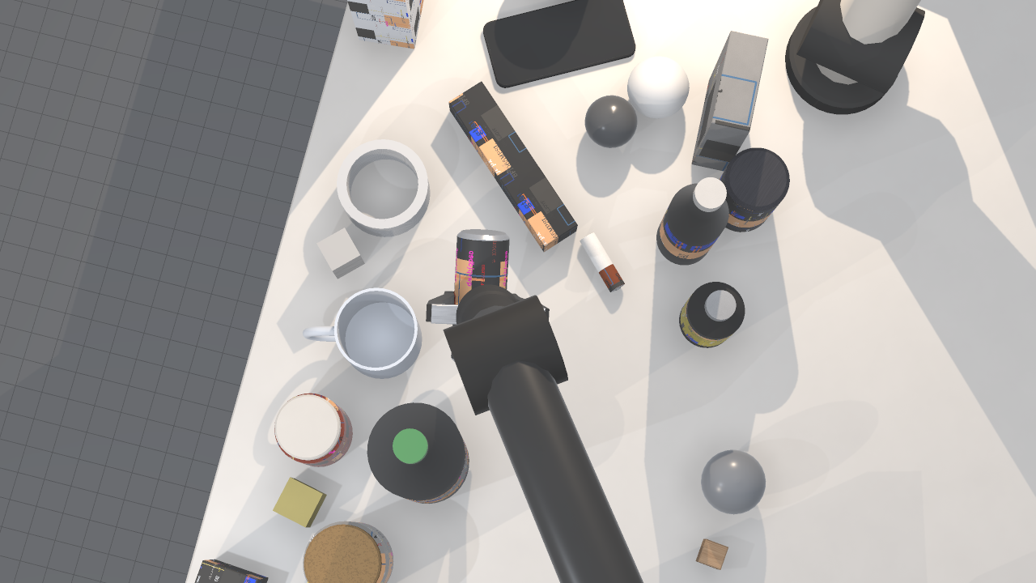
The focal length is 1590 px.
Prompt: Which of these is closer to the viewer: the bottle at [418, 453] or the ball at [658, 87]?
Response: The bottle.

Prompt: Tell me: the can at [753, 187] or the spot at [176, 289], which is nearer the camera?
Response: The can at [753, 187].

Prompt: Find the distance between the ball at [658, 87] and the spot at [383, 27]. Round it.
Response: About 1 foot.

